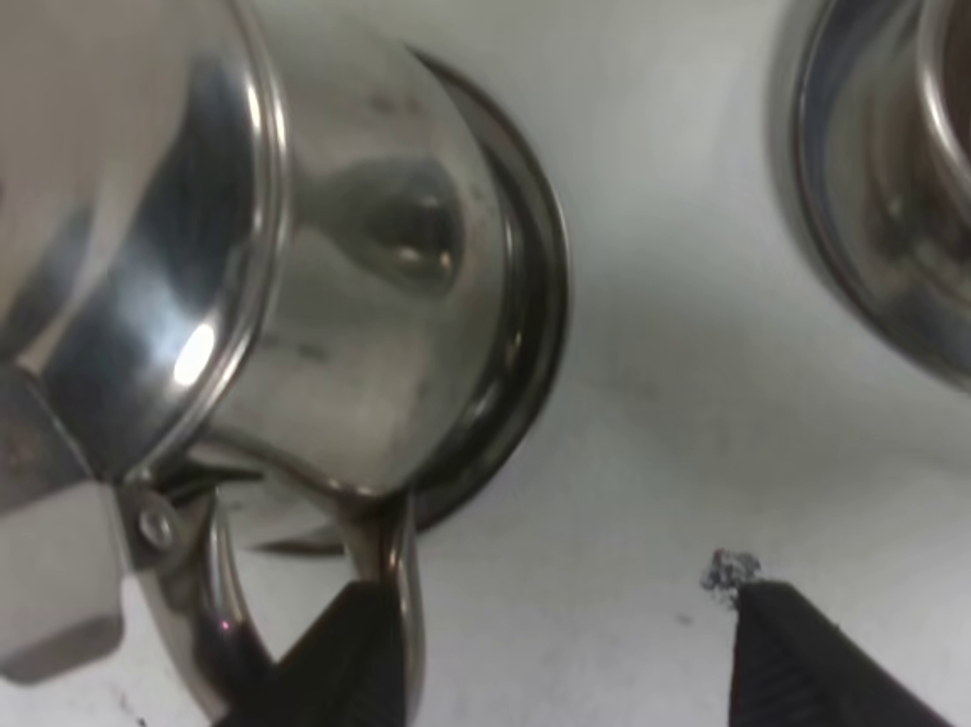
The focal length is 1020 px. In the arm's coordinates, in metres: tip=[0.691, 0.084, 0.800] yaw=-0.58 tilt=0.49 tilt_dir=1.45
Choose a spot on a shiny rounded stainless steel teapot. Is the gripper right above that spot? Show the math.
Shiny rounded stainless steel teapot: pixel (321, 299)
Spot straight below the gripper: (636, 558)
Error right in the image: about -0.022 m
Error up in the image: about 0.038 m
Image right, in the arm's axes = (cos(yaw), sin(yaw)) = (cos(-0.58), sin(-0.58)) = (0.836, -0.548)
Image up, in the arm's axes = (-sin(yaw), cos(yaw)) = (0.548, 0.836)
Move = error right * image right + error up * image up = -0.022 * (0.836, -0.548) + 0.038 * (0.548, 0.836) = (0.002, 0.044) m
Goal = tip + move = (0.691, 0.084) + (0.002, 0.044) = (0.693, 0.128) m
Distance to move = sqrt(0.002^2 + 0.044^2) = 0.044 m
Lined up (within 0.02 m)? 0.044 >= 0.02, so no
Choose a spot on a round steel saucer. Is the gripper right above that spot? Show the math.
Round steel saucer: pixel (840, 183)
Spot straight below the gripper: (636, 558)
Error right in the image: about 0.035 m
Error up in the image: about 0.062 m
Image right, in the arm's axes = (cos(yaw), sin(yaw)) = (cos(-0.58), sin(-0.58)) = (0.836, -0.548)
Image up, in the arm's axes = (-sin(yaw), cos(yaw)) = (0.548, 0.836)
Move = error right * image right + error up * image up = 0.035 * (0.836, -0.548) + 0.062 * (0.548, 0.836) = (0.063, 0.033) m
Goal = tip + move = (0.691, 0.084) + (0.063, 0.033) = (0.754, 0.117) m
Distance to move = sqrt(0.063^2 + 0.033^2) = 0.071 m
Lined up (within 0.02 m)? 0.071 >= 0.02, so no
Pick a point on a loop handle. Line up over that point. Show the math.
Loop handle: pixel (400, 543)
Spot straight below the gripper: (636, 558)
Error right in the image: about -0.040 m
Error up in the image: about 0.003 m
Image right, in the arm's axes = (cos(yaw), sin(yaw)) = (cos(-0.58), sin(-0.58)) = (0.836, -0.548)
Image up, in the arm's axes = (-sin(yaw), cos(yaw)) = (0.548, 0.836)
Move = error right * image right + error up * image up = -0.040 * (0.836, -0.548) + 0.003 * (0.548, 0.836) = (-0.032, 0.024) m
Goal = tip + move = (0.691, 0.084) + (-0.032, 0.024) = (0.659, 0.108) m
Distance to move = sqrt((-0.032)^2 + 0.024^2) = 0.040 m
Lined up to begin with (within 0.02 m)? 0.040 >= 0.02, so no
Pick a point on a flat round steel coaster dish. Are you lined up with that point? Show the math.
Flat round steel coaster dish: pixel (535, 323)
Spot straight below the gripper: (636, 558)
Error right in the image: about -0.017 m
Error up in the image: about 0.040 m
Image right, in the arm's axes = (cos(yaw), sin(yaw)) = (cos(-0.58), sin(-0.58)) = (0.836, -0.548)
Image up, in the arm's axes = (-sin(yaw), cos(yaw)) = (0.548, 0.836)
Move = error right * image right + error up * image up = -0.017 * (0.836, -0.548) + 0.040 * (0.548, 0.836) = (0.008, 0.043) m
Goal = tip + move = (0.691, 0.084) + (0.008, 0.043) = (0.699, 0.127) m
Distance to move = sqrt(0.008^2 + 0.043^2) = 0.044 m
Lined up (within 0.02 m)? 0.044 >= 0.02, so no
